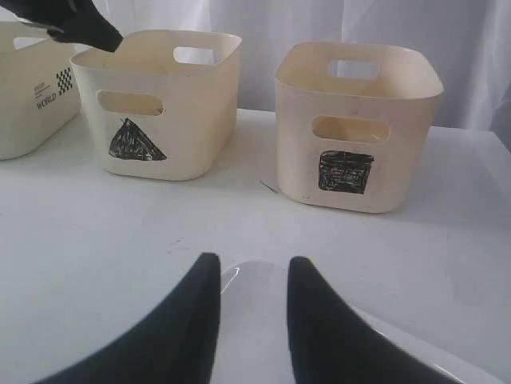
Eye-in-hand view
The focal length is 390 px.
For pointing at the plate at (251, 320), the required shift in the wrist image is down.
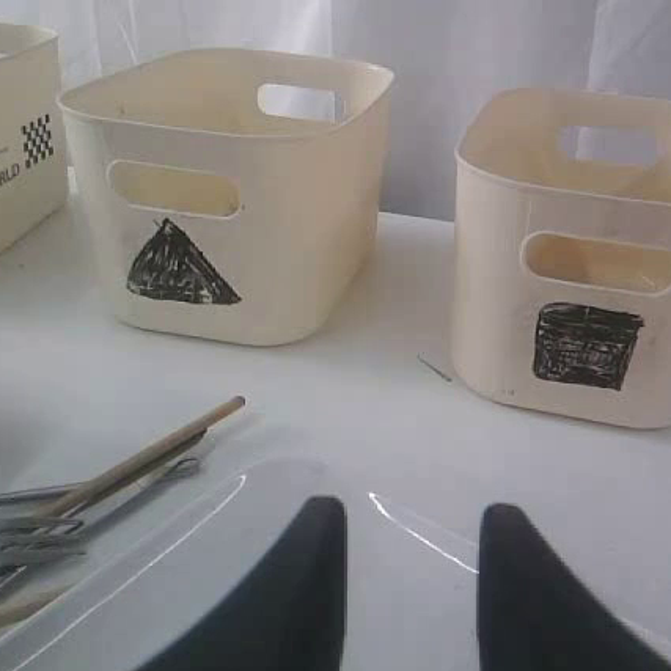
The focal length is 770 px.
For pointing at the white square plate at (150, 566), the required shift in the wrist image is down.
